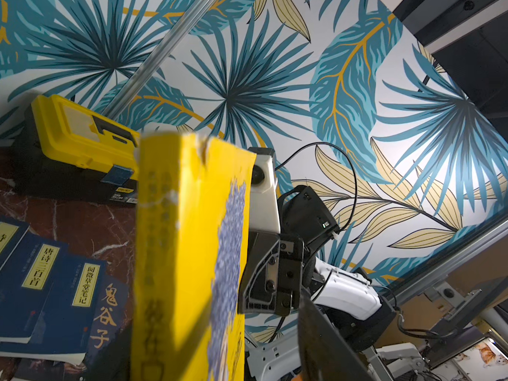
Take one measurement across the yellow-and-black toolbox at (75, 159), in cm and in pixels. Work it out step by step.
Actual span ≈ 22.2 cm
Opposite edges: (72, 199), (80, 106)
Apparent span = √((80 - 72)² + (199 - 106)²) = 93 px
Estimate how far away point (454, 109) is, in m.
0.674
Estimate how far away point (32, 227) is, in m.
0.524
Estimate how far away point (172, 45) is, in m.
0.816
